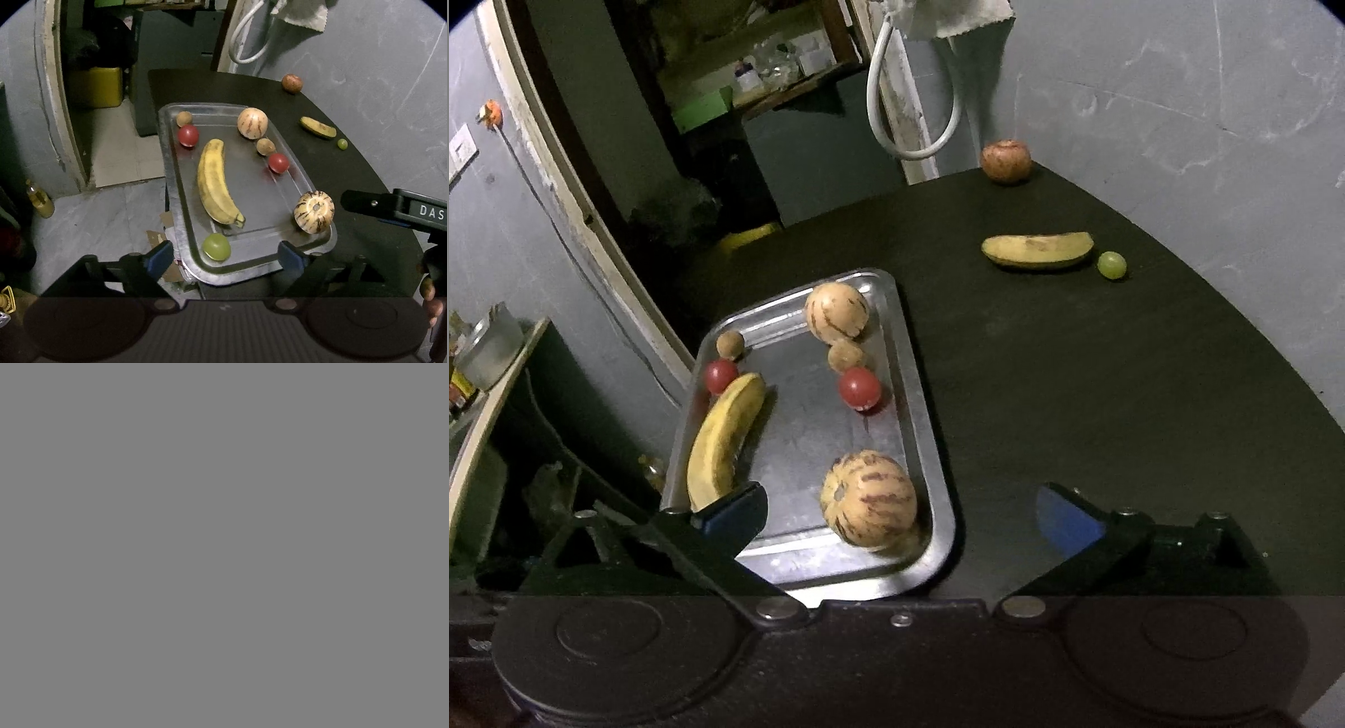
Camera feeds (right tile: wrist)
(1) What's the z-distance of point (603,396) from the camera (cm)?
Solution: Approximately 96.7 centimeters
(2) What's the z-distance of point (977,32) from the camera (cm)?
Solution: Approximately 50.1 centimeters
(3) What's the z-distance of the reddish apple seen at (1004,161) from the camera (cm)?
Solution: Approximately 47.5 centimeters
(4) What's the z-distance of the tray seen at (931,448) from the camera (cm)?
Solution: Approximately 25.3 centimeters
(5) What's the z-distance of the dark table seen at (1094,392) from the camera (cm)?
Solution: Approximately 26.4 centimeters
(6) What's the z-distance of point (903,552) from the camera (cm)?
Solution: Approximately 22.5 centimeters
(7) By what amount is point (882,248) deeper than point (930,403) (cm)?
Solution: Approximately 16.6 centimeters
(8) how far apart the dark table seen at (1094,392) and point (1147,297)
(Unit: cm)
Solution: Approximately 12.3 centimeters
